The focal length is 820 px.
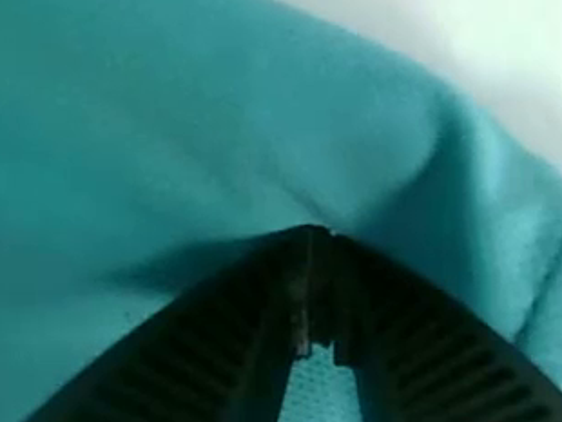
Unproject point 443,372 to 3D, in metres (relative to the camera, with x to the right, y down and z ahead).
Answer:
(0.019, 0.019, 0.098)

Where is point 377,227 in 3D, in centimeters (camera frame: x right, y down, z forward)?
(1.4, 0.3, 12.2)

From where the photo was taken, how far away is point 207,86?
11.4cm

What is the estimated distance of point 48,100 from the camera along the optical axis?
117 millimetres

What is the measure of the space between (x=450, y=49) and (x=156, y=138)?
1.71 inches

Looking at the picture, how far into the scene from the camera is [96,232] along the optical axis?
0.410 feet

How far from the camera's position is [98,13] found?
0.112m

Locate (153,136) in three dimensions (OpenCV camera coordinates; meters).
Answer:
(-0.018, -0.011, 0.119)

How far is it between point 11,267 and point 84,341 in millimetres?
16

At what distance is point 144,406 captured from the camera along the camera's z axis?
9.6cm

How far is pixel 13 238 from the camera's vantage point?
0.126m

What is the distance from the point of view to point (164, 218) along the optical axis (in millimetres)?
124

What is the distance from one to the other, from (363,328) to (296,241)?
0.066 ft

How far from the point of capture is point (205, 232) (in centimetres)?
12.4

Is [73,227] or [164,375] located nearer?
[164,375]

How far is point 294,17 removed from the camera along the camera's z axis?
0.110m

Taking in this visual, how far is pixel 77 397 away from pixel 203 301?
0.070 ft

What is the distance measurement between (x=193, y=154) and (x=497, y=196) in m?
0.044
